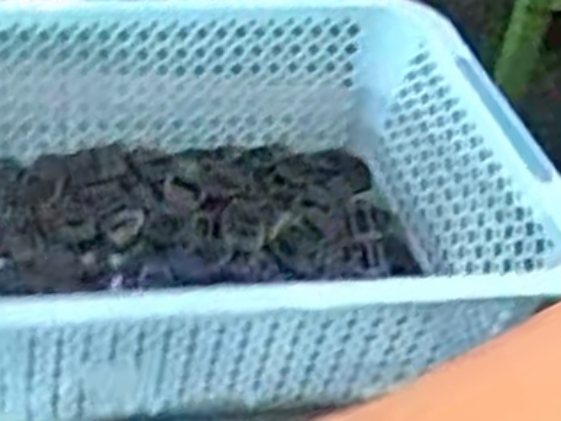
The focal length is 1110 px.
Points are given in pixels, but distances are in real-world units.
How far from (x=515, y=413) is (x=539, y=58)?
1.21 m

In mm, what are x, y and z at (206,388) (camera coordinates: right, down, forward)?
(-40, 94, 592)

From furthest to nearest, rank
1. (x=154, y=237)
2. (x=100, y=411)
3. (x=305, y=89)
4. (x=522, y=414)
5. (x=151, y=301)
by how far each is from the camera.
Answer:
(x=305, y=89)
(x=154, y=237)
(x=100, y=411)
(x=151, y=301)
(x=522, y=414)

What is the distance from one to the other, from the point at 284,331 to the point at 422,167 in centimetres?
24.2

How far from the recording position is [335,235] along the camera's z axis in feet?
2.45

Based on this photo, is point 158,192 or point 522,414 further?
point 158,192

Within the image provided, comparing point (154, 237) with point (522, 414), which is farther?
point (154, 237)

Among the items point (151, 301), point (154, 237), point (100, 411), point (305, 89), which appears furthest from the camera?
point (305, 89)

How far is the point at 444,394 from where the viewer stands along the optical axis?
0.35 m

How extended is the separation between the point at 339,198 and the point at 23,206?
0.722 ft

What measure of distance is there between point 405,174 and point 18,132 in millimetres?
270

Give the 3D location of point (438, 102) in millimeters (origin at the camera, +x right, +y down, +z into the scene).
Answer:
(105, -73, 766)

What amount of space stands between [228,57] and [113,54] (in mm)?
82

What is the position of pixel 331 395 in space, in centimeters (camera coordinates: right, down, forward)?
(2.7, 10.1, 62.6)

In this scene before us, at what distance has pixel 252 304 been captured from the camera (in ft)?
1.73

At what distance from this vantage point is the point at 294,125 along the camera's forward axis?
812mm

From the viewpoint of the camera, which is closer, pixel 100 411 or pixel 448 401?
pixel 448 401

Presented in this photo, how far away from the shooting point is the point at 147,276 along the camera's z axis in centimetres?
68.8

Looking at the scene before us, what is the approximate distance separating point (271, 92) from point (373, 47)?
0.255ft

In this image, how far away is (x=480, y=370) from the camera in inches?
13.95

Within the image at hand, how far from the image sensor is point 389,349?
0.60m

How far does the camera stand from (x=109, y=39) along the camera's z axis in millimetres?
740

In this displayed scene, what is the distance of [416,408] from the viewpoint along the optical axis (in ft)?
1.15
